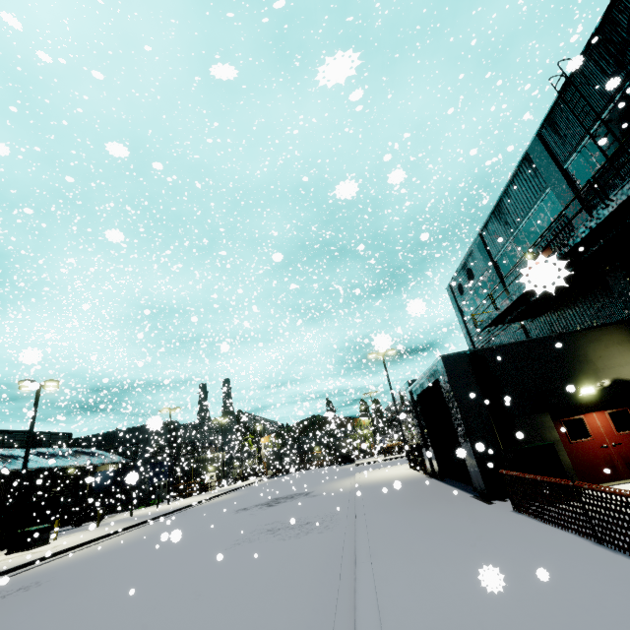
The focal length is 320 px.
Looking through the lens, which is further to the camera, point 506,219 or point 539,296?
point 506,219

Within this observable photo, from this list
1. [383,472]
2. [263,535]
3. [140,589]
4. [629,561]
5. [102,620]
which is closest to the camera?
[629,561]

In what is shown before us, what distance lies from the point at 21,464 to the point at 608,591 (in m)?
41.5

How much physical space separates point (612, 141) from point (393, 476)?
20888mm

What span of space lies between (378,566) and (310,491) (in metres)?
19.6

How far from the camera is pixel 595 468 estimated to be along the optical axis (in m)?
10.4

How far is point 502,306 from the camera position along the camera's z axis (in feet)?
53.8

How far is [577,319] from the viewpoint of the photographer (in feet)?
51.6

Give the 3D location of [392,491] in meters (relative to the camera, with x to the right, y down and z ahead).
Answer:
(3.80, 8.69, 15.50)

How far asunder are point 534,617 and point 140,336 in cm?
699

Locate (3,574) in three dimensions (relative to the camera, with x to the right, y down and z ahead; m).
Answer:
(-13.33, 11.10, 13.48)

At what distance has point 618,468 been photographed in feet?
33.9

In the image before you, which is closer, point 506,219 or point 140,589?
point 140,589

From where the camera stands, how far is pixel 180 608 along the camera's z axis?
692cm

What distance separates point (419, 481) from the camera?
17.0 m

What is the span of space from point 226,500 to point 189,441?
30075 millimetres

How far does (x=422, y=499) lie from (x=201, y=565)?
819 centimetres

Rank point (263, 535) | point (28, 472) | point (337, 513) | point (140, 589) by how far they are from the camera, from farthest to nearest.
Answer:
point (28, 472) > point (337, 513) > point (263, 535) > point (140, 589)

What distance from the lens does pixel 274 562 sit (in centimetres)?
891

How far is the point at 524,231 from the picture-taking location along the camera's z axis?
60.8 feet

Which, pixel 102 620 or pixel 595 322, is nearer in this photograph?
pixel 102 620

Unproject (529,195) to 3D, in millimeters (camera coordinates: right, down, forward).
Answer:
(11799, -6591, 17359)

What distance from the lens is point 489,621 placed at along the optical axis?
159 inches
